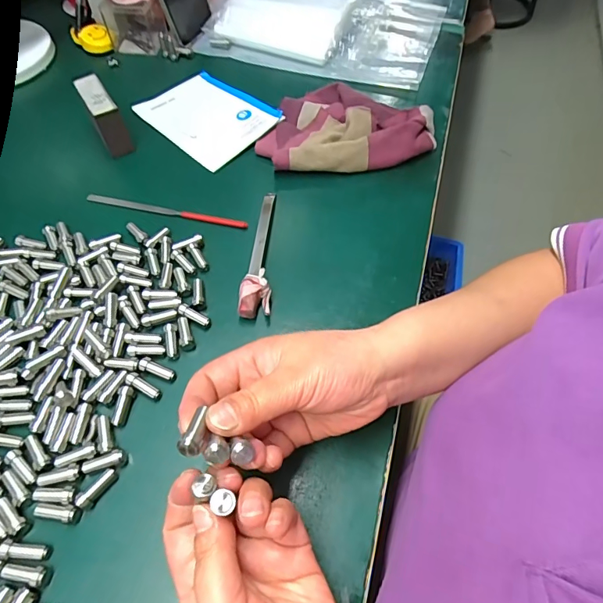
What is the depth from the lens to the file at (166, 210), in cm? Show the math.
Edges: (87, 197), (248, 226)
Actual span across the line of sight ~ 15.2 cm
Apparent span = sqrt((248 - 87)**2 + (226 - 197)**2) = 164 px
Focal length ~ 440 px
Distance = focal length * actual span / apparent span = 440 * 15.2 / 164 = 40.8 cm
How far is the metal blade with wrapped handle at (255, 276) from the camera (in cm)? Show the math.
Edges: (270, 193), (264, 315)
Actual span across the line of sight ~ 10.5 cm
Apparent span = sqrt((270 - 264)**2 + (315 - 193)**2) = 122 px
Distance = focal length * actual span / apparent span = 440 * 10.5 / 122 = 37.9 cm
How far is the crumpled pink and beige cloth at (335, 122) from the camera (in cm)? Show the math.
Edges: (255, 144), (436, 144)
Actual span across the line of sight ~ 18.6 cm
Apparent span = 436 - 255 = 181 px
Distance = focal length * actual span / apparent span = 440 * 18.6 / 181 = 45.2 cm
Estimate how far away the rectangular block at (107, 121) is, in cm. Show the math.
Edges: (85, 75), (125, 155)
Actual span across the line of sight ~ 9.1 cm
Apparent span = sqrt((125 - 85)**2 + (155 - 75)**2) = 89 px
Distance = focal length * actual span / apparent span = 440 * 9.1 / 89 = 45.0 cm
